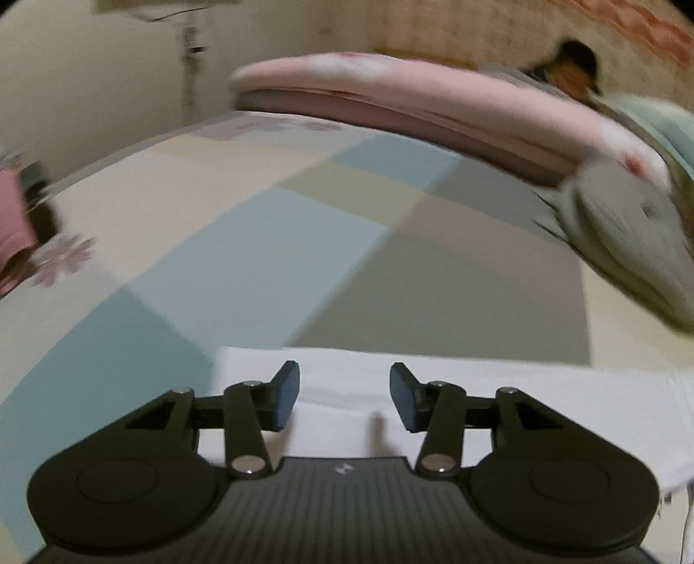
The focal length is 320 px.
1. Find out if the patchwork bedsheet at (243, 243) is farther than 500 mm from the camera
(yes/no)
no
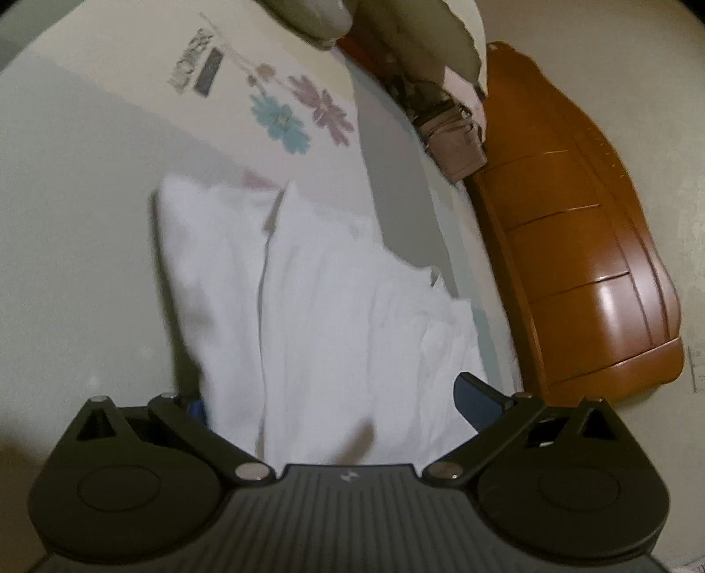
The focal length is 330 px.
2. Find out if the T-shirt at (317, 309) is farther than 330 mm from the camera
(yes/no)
no
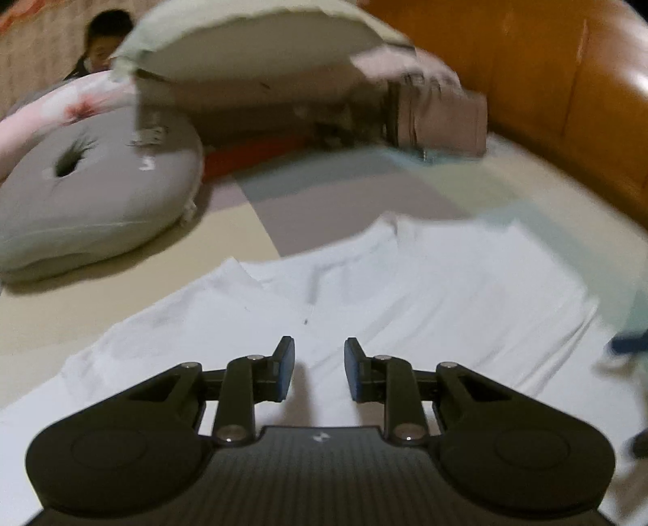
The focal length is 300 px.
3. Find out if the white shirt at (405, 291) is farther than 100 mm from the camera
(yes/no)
yes
